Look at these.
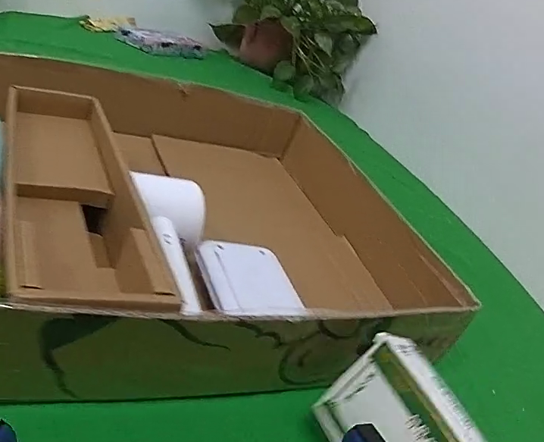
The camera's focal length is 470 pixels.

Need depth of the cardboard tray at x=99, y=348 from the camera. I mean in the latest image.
18.3 cm

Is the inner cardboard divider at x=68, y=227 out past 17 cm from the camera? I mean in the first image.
yes

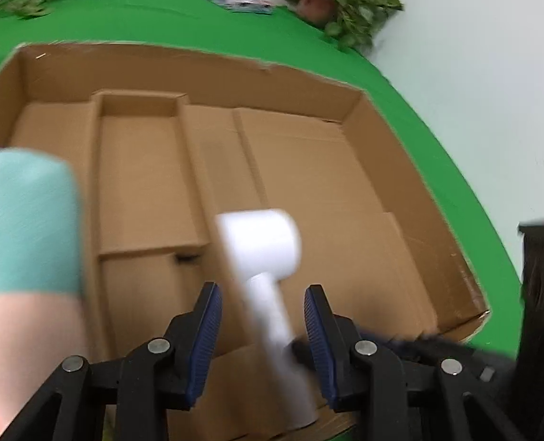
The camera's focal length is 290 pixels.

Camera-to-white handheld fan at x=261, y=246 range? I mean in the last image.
18.0 cm

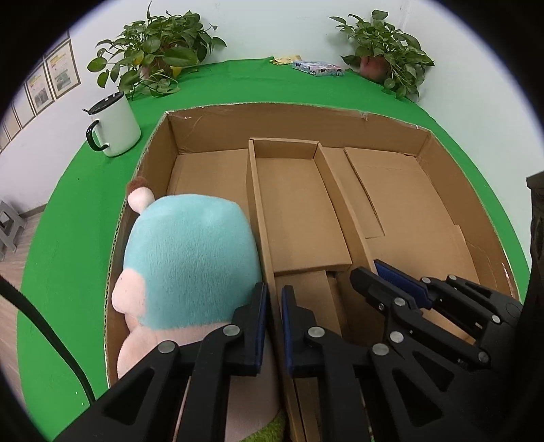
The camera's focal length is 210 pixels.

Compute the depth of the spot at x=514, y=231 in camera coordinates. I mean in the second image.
47.7 cm

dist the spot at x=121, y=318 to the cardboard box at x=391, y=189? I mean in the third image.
33.7 cm

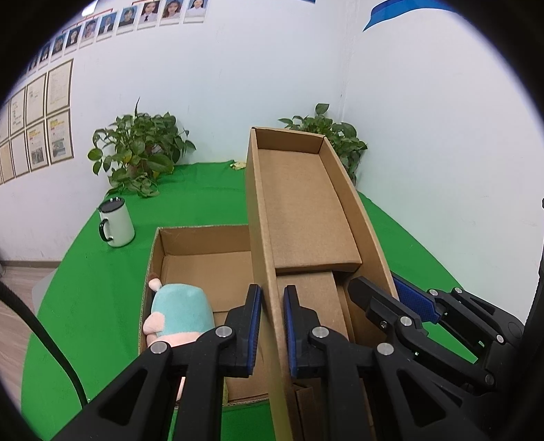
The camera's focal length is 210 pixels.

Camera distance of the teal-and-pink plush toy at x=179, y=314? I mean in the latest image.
22.2 cm

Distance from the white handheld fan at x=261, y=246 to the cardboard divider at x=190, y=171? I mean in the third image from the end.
6.9 cm

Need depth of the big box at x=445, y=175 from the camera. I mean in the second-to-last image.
25.1 cm

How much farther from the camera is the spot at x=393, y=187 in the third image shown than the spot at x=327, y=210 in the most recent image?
10.5 cm

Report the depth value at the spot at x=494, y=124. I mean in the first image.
75.4 cm

